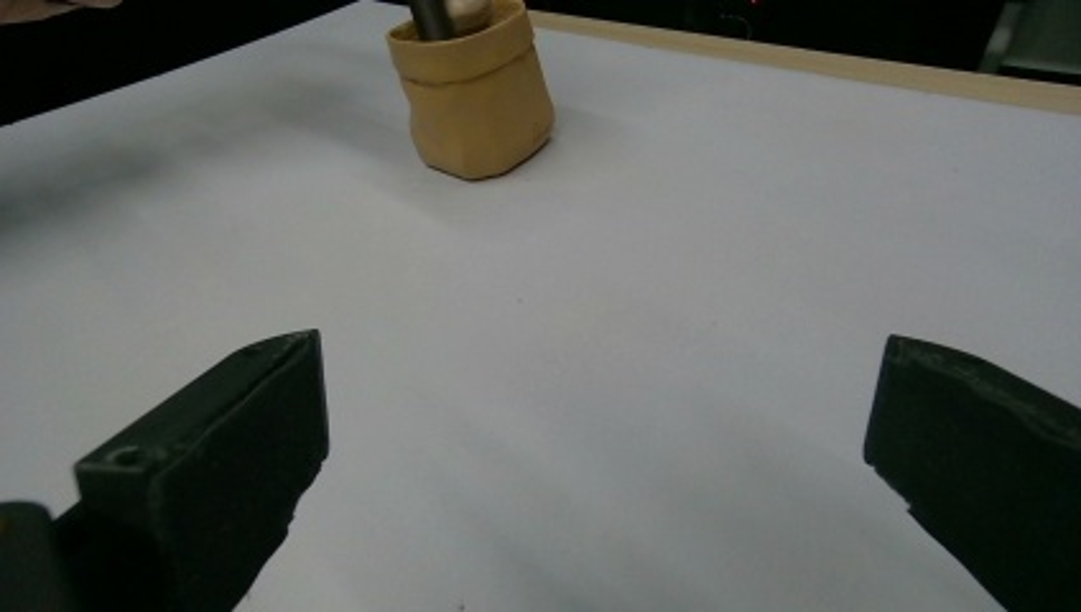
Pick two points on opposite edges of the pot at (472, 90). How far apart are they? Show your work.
True span ≈ 7.4 cm
Edge pixels: (412, 109), (540, 75)
Apparent span = √((540 - 412)² + (109 - 75)²) = 132 px
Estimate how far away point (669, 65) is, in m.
0.400
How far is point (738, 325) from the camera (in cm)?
21.0
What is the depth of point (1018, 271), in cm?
21.0
